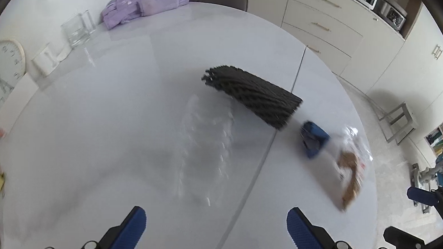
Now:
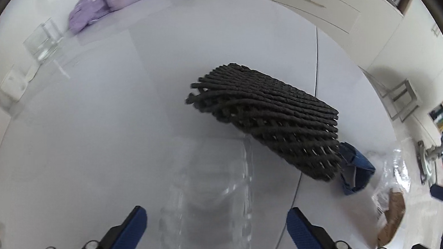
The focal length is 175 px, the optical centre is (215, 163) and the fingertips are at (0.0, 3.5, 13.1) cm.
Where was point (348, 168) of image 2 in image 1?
[312, 140]
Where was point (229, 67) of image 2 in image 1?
[228, 67]
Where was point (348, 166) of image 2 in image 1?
[310, 138]
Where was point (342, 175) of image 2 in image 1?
[304, 142]
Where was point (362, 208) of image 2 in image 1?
[326, 173]
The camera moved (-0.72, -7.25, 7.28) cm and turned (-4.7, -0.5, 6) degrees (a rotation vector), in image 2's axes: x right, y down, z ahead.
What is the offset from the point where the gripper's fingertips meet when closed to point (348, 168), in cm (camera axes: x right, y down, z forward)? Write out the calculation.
Same point in image 1: (312, 140)
Lens distortion: too large to triangulate
Depth by eye ≈ 13.8 cm
Right of the camera ≈ 13.3 cm
Down from the camera ≈ 0.5 cm
From the fingertips = (right, down, depth) - fingertips = (13.3, 0.5, 13.8) - (0.0, 3.5, 13.1) = (13.3, -3.0, 0.7) cm
If I closed now, would that point be between the fingertips? no
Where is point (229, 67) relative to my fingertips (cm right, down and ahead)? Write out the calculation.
Same point in image 1: (228, 67)
Lens distortion: too large to triangulate
Depth by eye ≈ 14.4 cm
Right of the camera ≈ 1.2 cm
Down from the camera ≈ -8.8 cm
From the fingertips = (right, down, depth) - fingertips = (1.2, -8.8, 14.4) - (0.0, 3.5, 13.1) = (1.2, -12.3, 1.3) cm
If I closed now, would that point be between the fingertips? no
